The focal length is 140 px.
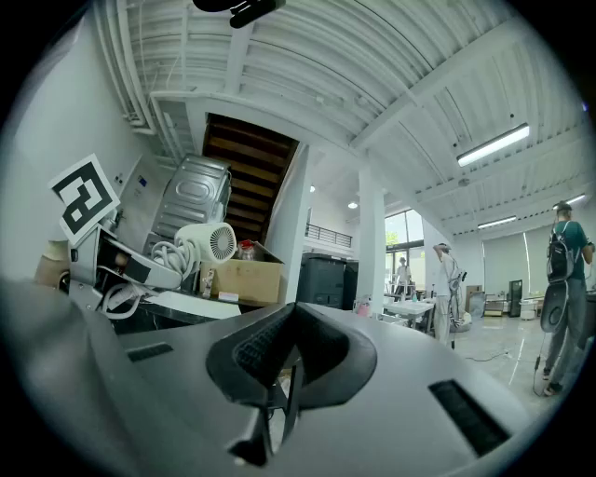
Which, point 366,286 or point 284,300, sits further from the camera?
point 366,286

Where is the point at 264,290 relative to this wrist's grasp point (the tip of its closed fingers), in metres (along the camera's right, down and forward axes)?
(-0.225, 0.319, 0.804)

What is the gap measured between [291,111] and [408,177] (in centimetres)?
223.4

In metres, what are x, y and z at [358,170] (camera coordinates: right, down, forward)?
(0.893, -0.965, 1.889)

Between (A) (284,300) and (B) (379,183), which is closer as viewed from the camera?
(A) (284,300)

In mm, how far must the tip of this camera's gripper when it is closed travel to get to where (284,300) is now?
1184

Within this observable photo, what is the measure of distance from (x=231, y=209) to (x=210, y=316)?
7.513 ft

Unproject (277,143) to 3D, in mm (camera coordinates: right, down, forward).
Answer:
(-272, -1252, 1707)

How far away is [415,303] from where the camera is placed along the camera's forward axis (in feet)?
5.387

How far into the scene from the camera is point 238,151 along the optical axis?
171.1cm

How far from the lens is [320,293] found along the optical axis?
4.558ft

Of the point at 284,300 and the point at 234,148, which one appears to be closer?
the point at 284,300

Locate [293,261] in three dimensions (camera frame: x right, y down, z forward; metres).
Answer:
(-0.038, 0.233, 1.264)

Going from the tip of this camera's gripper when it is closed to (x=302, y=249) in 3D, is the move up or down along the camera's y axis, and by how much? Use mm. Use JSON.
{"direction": "down", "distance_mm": 74}

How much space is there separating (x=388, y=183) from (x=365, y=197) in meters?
0.731

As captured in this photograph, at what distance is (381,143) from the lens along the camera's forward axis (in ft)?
5.255

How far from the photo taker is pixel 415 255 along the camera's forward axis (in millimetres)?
3781

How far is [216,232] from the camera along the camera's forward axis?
213 millimetres

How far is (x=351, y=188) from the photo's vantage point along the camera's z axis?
2.937m

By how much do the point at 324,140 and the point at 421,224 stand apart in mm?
4093

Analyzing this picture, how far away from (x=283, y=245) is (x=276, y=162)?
4.019ft

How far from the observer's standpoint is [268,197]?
7.590 feet

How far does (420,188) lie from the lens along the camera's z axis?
221.5cm

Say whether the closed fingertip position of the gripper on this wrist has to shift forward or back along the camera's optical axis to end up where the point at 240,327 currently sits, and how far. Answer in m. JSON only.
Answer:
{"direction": "back", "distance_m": 0.040}

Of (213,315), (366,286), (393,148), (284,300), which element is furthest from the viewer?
(393,148)

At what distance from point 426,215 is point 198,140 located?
4.585m

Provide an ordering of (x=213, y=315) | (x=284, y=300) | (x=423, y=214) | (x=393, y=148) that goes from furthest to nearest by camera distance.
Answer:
1. (x=423, y=214)
2. (x=393, y=148)
3. (x=284, y=300)
4. (x=213, y=315)
